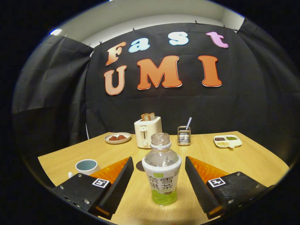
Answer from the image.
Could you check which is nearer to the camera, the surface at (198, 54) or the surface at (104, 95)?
surface at (198, 54)
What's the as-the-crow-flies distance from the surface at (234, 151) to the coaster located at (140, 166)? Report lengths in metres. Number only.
0.40
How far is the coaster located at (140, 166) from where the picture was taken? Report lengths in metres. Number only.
0.32
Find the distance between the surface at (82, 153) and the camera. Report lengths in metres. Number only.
0.42
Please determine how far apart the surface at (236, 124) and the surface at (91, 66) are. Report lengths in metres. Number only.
1.65
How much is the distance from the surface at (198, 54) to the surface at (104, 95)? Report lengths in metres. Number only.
0.93
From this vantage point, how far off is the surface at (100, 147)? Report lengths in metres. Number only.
0.51
